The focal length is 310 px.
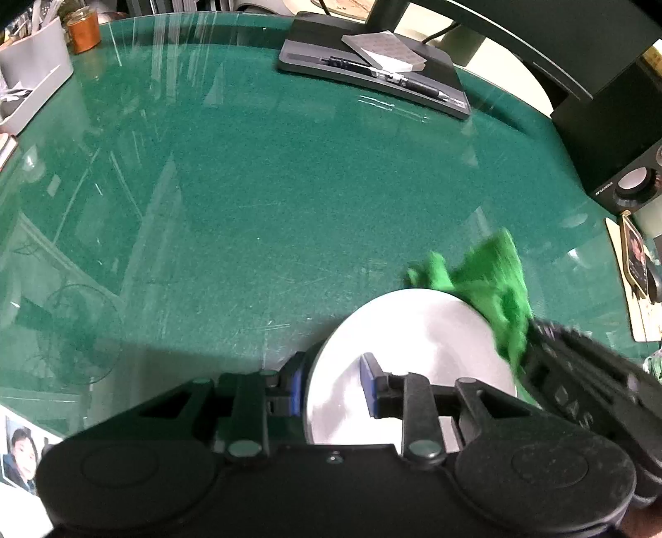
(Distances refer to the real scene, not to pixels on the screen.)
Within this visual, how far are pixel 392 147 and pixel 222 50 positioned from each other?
9.39 inches

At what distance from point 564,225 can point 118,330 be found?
0.479 metres

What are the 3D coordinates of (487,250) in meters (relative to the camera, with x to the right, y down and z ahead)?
(0.092, -0.020, 0.170)

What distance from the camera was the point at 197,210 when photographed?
0.653 feet

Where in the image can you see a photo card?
[637, 265]

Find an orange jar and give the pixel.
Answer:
(83,29)

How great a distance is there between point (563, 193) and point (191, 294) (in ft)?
1.569

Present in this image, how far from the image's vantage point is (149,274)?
17.6cm

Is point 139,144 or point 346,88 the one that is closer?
point 139,144

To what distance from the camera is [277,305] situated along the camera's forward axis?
0.192 m

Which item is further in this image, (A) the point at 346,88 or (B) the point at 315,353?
(A) the point at 346,88

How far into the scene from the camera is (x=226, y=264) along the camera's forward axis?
19.2 cm

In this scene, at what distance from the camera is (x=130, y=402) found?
0.481ft

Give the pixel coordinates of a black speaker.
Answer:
(621, 165)

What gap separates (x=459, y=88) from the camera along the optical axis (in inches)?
12.87

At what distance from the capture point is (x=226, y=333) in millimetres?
178

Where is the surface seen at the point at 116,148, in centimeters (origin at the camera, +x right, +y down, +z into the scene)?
(-19.0, -11.7, 19.7)

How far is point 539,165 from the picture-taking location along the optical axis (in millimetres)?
348

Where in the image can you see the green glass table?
(289, 198)

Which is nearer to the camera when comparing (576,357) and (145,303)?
(576,357)

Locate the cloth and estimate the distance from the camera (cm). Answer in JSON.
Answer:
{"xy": [492, 289], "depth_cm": 15.5}

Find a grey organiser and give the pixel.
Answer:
(29, 83)

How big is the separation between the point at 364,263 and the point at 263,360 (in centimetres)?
9.7
